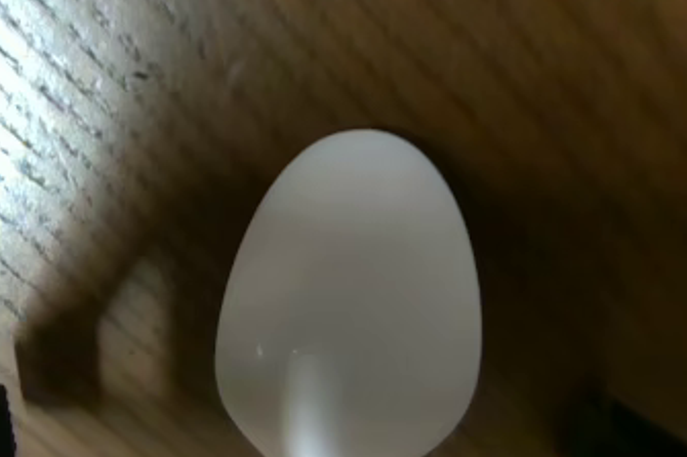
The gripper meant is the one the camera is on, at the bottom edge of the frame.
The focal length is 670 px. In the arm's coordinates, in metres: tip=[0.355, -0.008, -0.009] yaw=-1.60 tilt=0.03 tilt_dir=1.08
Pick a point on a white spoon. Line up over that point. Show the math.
White spoon: at (339, 333)
Going straight down, the gripper lands at: (281, 440)
Error right in the picture ≈ 0.006 m
Error up in the picture ≈ 0.023 m
Picture right, in the arm's axes = (cos(yaw), sin(yaw)) = (cos(-1.60), sin(-1.60)) = (-0.029, -1.000)
Picture up, in the arm's axes = (-sin(yaw), cos(yaw)) = (1.000, -0.029)
Move = error right × picture right + error up × picture up = 0.006 × (-0.029, -1.000) + 0.023 × (1.000, -0.029) = (0.023, -0.007) m
Target = tip + move = (0.355, -0.008) + (0.023, -0.007) = (0.378, -0.015) m
Length of the move = √(0.023² + (-0.007)²) = 0.024 m
Lined up before the move (within 0.02 m)? 0.024 ≥ 0.02, so no
